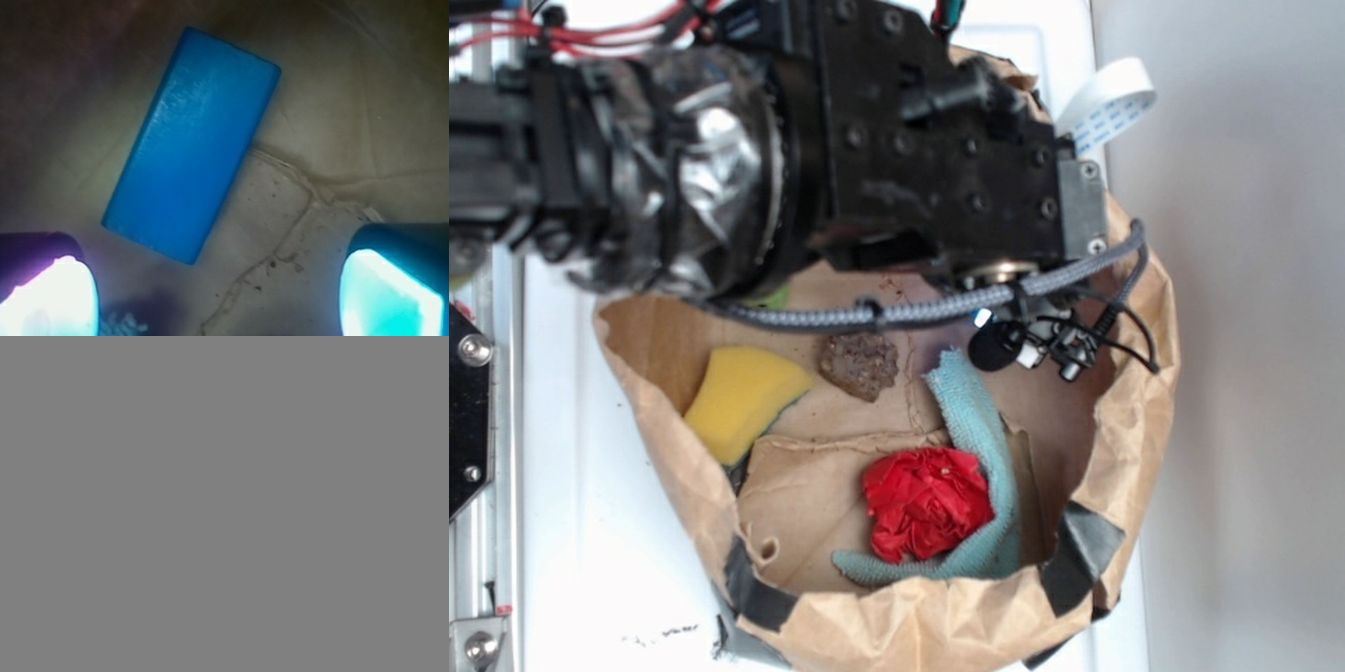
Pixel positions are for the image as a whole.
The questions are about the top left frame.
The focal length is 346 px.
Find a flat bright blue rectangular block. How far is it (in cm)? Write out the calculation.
Location: (192, 143)
Endpoints: (147, 248), (234, 47)
Size in pixels = sqrt((234 - 147)^2 + (248 - 47)^2) = 219 px
Actual size ≈ 6.1 cm
Depth = focal length * actual size / size in pixels = 346 * 6.1 / 219 = 9.6 cm
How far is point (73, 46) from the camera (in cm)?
10.3
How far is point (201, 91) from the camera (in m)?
0.095
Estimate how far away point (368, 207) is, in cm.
11.1
